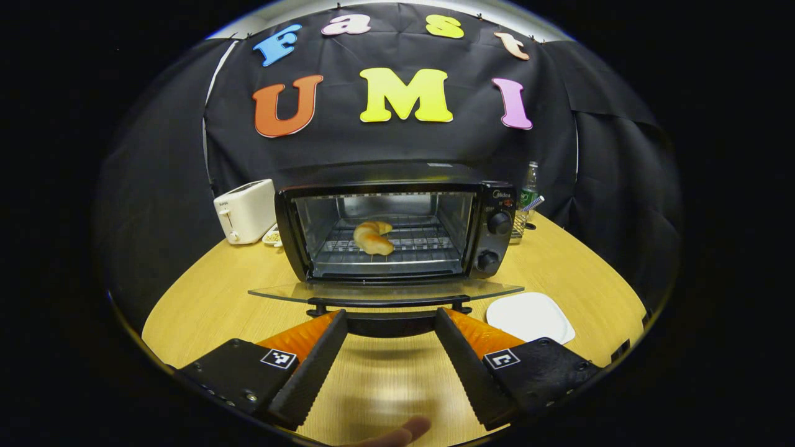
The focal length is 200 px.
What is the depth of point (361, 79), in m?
0.498
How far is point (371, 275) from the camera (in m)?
0.289
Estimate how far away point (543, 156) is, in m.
0.602
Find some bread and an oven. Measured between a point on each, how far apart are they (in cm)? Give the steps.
Bread: pixel (373, 236), depth ≈ 30.5 cm
Oven: pixel (397, 226), depth ≈ 41.3 cm
Gap in the image plane ≈ 4.3 cm
Depth gap = 41.3 − 30.5 = 10.8 cm
Straight-line distance = √(gap in the image plane² + depth gap²) = √(4.3² + 10.8²) = 11.6 cm
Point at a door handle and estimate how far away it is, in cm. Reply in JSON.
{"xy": [388, 305], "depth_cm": 14.0}
